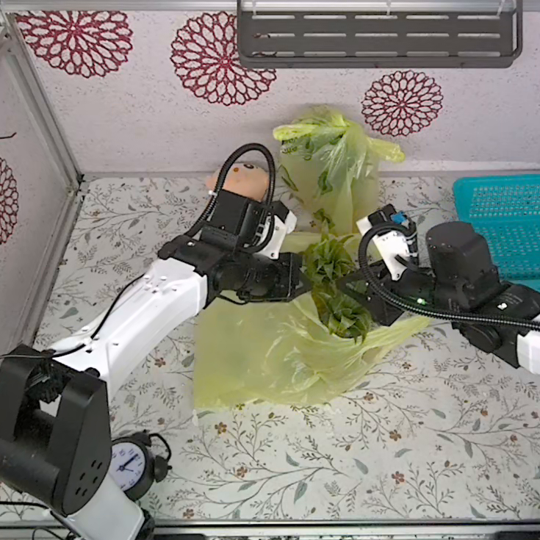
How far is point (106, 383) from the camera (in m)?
0.455
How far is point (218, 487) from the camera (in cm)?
82.6
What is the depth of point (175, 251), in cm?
63.1
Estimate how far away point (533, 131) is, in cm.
120.2
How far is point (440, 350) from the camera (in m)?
0.971
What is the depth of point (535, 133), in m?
1.209
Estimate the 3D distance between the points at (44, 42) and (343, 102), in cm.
58.7
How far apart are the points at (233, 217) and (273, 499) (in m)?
0.439
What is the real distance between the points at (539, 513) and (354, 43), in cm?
79.9
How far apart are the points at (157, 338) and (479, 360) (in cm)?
61.6
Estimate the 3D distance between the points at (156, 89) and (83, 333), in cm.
71.9
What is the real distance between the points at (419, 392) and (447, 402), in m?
0.049
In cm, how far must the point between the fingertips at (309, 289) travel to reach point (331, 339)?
9.9
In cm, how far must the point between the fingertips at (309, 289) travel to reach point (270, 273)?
11.7
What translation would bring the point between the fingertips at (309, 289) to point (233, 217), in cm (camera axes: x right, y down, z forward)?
-9.6, -10.8, -17.1
